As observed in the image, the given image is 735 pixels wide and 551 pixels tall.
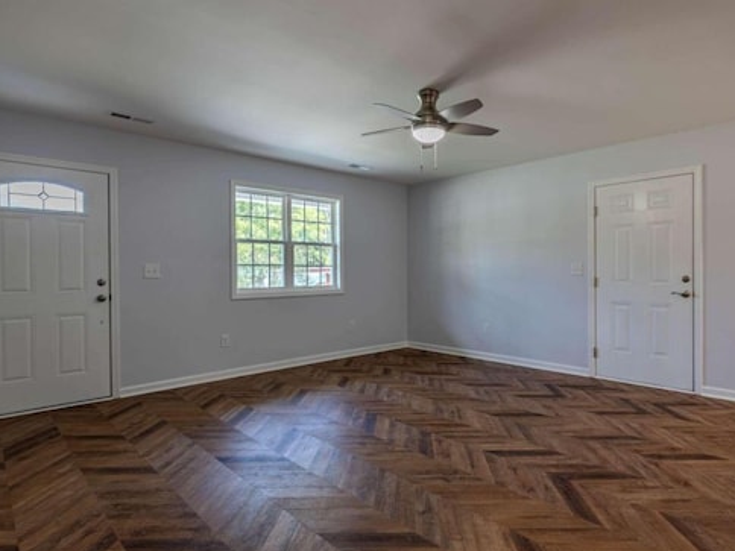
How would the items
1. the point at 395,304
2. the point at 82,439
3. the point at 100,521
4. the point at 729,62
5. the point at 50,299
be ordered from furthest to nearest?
the point at 395,304
the point at 50,299
the point at 82,439
the point at 729,62
the point at 100,521

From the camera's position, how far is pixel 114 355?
170 inches

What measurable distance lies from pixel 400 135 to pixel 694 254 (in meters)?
2.85

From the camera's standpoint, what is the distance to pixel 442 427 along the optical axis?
3279 millimetres

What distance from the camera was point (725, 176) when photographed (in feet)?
11.9

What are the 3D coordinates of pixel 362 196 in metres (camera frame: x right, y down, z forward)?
(-0.05, -1.06, 6.17)

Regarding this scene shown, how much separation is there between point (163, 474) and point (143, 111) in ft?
8.83

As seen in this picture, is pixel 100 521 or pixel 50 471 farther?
pixel 50 471

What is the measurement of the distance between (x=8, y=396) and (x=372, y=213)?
163 inches

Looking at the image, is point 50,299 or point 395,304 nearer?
point 50,299

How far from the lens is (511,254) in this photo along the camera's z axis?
532 centimetres

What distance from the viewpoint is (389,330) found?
651cm

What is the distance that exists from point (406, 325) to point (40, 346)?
419cm

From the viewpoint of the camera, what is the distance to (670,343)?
400 cm

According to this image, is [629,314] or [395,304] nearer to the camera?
[629,314]

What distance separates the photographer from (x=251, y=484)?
2517 mm

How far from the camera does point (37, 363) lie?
399cm

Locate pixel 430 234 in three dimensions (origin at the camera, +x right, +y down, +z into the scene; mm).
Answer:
(895, -572, 6332)

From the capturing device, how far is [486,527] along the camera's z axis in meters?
1.98

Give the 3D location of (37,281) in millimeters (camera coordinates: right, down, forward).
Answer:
(-2626, 49, 3973)

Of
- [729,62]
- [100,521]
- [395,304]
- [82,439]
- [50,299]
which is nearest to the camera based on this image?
[100,521]

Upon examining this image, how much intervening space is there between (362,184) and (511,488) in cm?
455

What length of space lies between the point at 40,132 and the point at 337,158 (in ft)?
8.47
